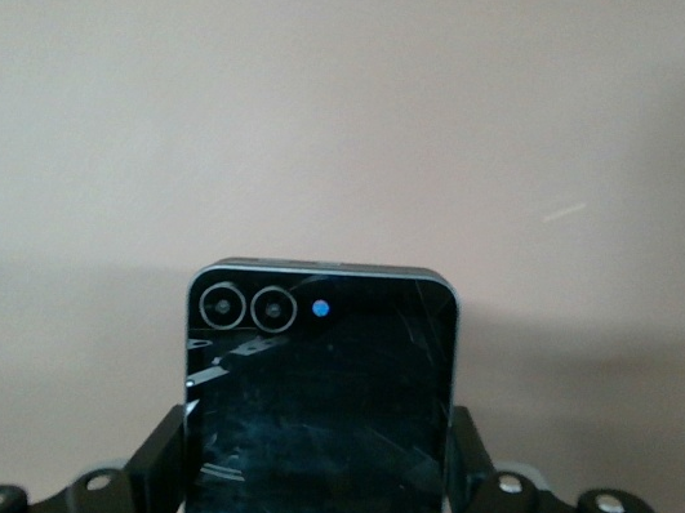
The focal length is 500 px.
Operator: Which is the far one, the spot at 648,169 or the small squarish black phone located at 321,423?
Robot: The spot at 648,169
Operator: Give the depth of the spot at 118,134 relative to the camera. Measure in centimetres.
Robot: 23.7 cm
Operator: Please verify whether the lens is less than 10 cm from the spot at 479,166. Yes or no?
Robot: No
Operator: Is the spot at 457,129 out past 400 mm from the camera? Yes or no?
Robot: No
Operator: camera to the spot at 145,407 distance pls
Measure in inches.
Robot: 9.4 in
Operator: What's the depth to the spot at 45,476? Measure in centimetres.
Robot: 23.9 cm
